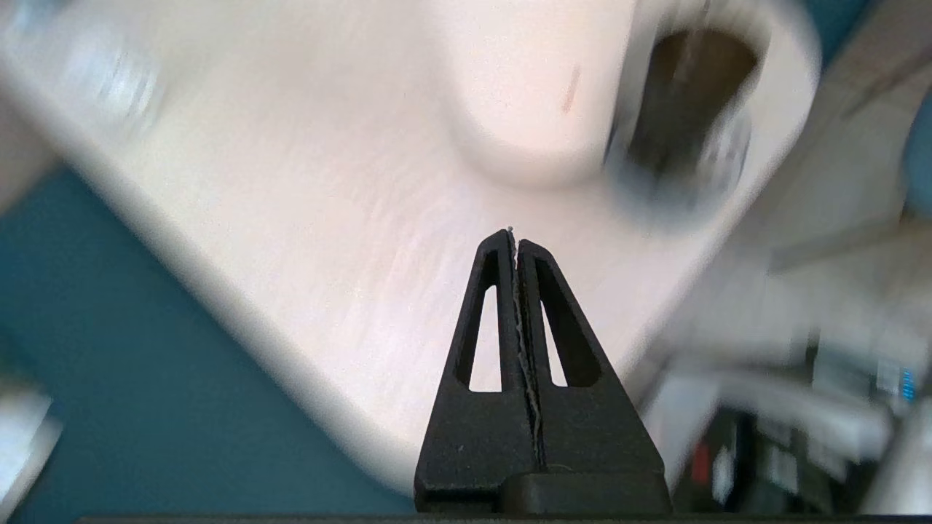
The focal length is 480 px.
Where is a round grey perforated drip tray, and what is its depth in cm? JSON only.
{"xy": [674, 169], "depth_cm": 42.1}
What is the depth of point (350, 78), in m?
0.582
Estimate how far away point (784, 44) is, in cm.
50.9
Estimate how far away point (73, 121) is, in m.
0.623
